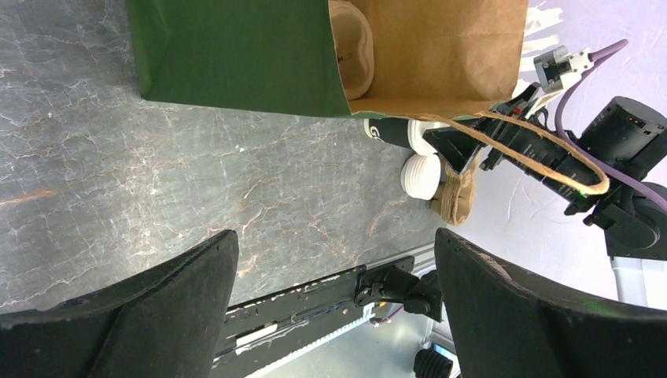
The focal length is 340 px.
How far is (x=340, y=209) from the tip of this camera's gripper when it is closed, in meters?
0.425

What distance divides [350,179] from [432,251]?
41.1 centimetres

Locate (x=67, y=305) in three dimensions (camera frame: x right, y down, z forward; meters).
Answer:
(-0.057, 0.024, 0.071)

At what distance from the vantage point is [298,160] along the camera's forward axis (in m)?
0.482

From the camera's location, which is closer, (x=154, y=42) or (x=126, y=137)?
(x=154, y=42)

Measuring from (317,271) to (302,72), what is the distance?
1.478 feet

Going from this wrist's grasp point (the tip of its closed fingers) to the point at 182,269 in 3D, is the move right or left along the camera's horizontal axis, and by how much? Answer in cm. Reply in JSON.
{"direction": "left", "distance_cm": 4.2}

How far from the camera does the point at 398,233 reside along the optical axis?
729mm

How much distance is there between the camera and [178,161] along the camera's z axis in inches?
14.22

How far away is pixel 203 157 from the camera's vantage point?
0.380 metres

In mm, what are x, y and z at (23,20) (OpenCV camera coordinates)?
(-238, -128, 256)

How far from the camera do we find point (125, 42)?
0.304m

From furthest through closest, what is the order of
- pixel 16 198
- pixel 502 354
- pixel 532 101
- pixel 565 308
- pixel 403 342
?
1. pixel 403 342
2. pixel 532 101
3. pixel 16 198
4. pixel 502 354
5. pixel 565 308

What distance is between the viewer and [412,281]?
0.677 metres

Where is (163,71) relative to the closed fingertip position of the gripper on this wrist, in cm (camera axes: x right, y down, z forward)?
(-14.1, -11.5, 12.6)

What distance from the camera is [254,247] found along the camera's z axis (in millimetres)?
460

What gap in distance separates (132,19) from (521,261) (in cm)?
88.5

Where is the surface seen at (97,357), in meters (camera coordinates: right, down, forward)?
(-0.044, 0.031, 0.061)

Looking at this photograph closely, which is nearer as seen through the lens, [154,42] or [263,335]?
[154,42]

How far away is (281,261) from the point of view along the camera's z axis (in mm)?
500

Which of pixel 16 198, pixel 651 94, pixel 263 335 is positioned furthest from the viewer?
pixel 651 94

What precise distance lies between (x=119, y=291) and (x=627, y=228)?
17.64 inches

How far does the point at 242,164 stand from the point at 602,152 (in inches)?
15.87

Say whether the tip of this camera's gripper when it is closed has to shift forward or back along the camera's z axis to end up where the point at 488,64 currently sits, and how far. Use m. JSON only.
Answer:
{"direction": "forward", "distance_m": 0.141}

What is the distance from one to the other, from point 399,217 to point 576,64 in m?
0.432

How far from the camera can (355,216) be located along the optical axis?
607 mm
